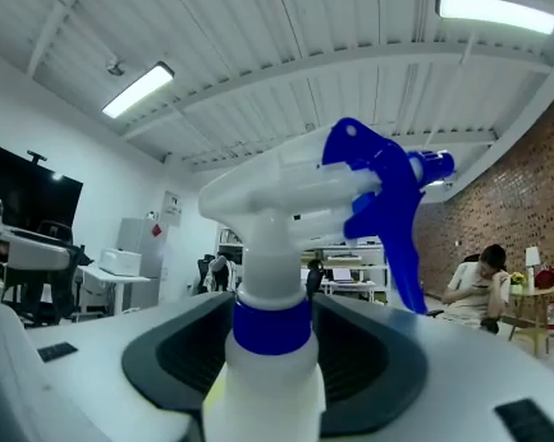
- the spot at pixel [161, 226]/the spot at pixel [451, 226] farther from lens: the spot at pixel [451, 226]
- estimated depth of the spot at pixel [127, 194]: 2.51 m
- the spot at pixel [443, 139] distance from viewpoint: 2.10 m
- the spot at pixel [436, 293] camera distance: 3.81 m
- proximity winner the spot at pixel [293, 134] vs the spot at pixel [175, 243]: the spot at pixel [293, 134]
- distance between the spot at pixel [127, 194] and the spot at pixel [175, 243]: 1.25 m
